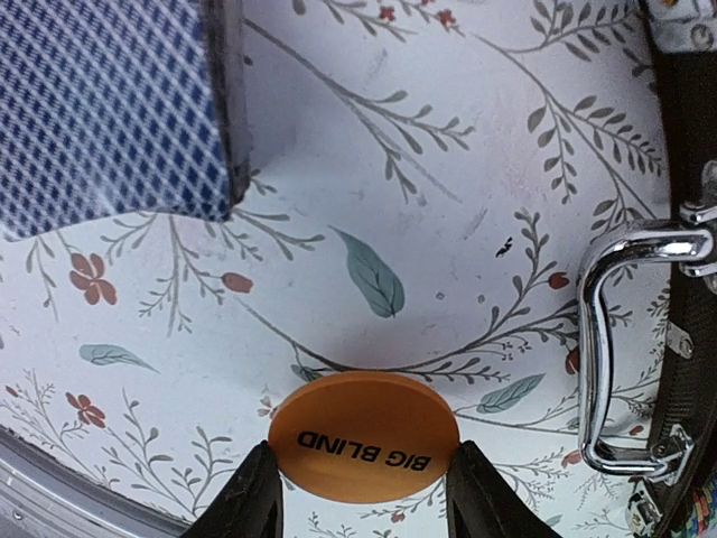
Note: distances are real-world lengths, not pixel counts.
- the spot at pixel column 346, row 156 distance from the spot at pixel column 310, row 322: 4.4 cm
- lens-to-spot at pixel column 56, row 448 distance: 12.8 cm
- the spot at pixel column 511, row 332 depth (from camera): 10.2 cm
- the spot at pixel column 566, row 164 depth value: 8.4 cm
